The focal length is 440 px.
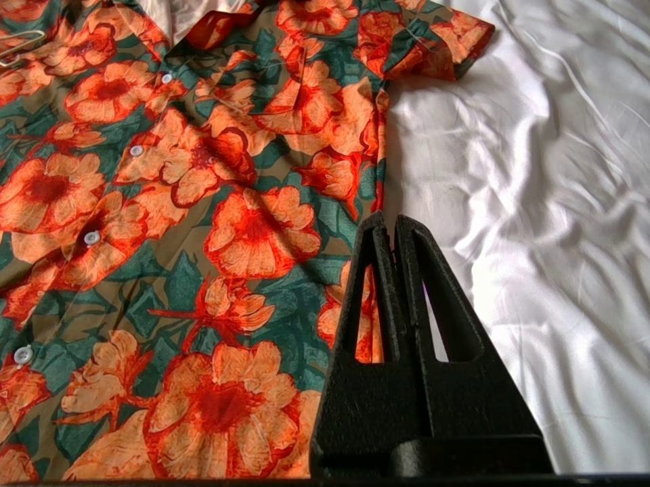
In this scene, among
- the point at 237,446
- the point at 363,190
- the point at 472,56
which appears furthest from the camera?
the point at 472,56

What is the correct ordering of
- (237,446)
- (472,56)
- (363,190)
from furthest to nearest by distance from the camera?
(472,56), (363,190), (237,446)

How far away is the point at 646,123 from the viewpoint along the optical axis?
1.315 ft

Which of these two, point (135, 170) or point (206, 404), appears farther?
point (135, 170)

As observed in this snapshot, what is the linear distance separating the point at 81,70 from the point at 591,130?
56.9 cm

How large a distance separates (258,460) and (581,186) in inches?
13.37

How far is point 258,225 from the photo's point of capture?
372 millimetres

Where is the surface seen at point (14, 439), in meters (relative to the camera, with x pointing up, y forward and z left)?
(-0.130, 0.305, 0.205)

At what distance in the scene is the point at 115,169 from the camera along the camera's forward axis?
44.1 cm

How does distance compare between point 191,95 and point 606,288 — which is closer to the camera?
point 606,288

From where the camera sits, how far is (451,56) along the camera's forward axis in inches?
18.60

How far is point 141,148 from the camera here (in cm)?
44.9

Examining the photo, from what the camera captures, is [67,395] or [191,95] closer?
[67,395]

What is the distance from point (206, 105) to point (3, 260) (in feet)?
0.76

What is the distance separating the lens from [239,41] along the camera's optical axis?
53.5cm

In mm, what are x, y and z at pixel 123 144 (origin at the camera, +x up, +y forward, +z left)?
(101, 460, 203)

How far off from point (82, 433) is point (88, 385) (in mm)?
32

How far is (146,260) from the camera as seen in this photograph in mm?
378

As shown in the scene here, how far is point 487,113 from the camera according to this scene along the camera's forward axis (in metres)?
0.42

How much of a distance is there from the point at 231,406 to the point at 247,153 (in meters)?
0.23

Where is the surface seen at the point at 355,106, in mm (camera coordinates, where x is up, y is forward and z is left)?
(139, 442, -32)

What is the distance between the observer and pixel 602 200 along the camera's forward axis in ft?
1.17

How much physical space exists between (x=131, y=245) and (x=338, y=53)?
0.968 feet
